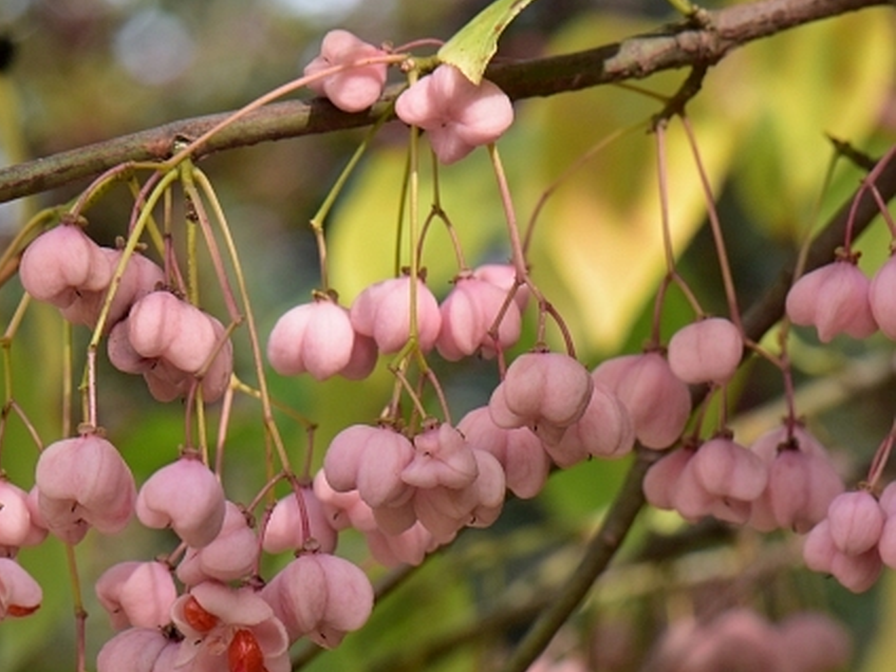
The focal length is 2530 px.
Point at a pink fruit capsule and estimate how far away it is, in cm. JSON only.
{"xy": [455, 113], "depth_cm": 26.1}
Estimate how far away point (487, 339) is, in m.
0.28
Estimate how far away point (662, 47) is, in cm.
27.7
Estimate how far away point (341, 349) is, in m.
0.27
